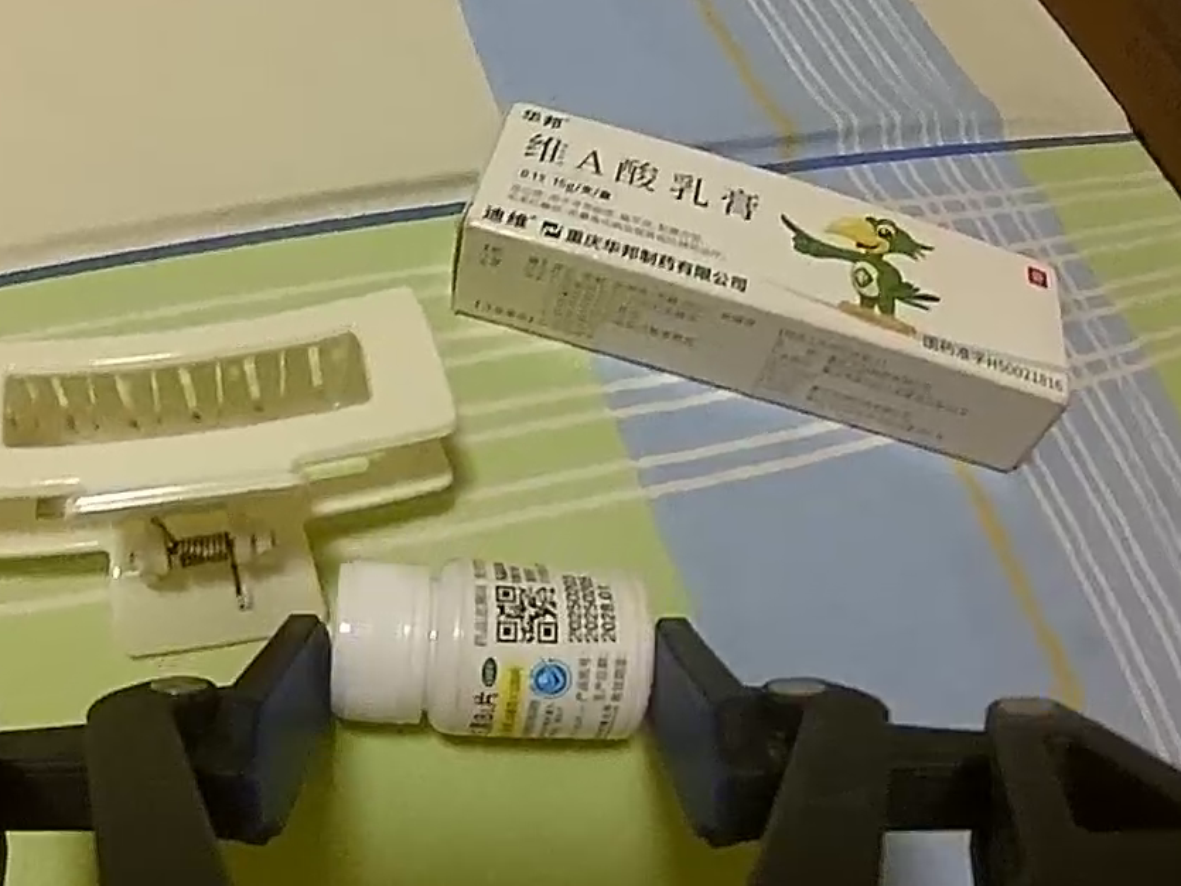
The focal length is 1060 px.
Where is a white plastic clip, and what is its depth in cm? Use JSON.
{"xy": [184, 455], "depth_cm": 15.8}
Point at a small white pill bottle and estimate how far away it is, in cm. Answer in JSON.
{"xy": [475, 647], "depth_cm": 14.3}
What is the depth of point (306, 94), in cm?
24.1
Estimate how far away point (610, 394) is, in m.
0.21
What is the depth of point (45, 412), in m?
0.16
